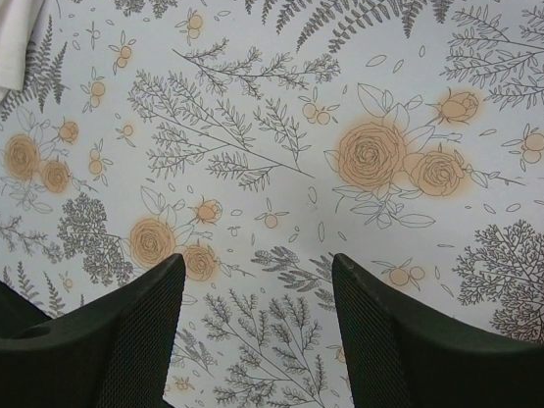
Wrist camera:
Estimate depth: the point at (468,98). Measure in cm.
The point at (468,98) sits about 22cm away.
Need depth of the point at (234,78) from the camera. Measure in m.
That's 0.26m.
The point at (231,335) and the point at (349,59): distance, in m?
approx 0.20m
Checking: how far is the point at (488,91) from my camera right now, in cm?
22cm.
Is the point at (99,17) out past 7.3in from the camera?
yep
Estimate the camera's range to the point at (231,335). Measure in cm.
28cm or so.
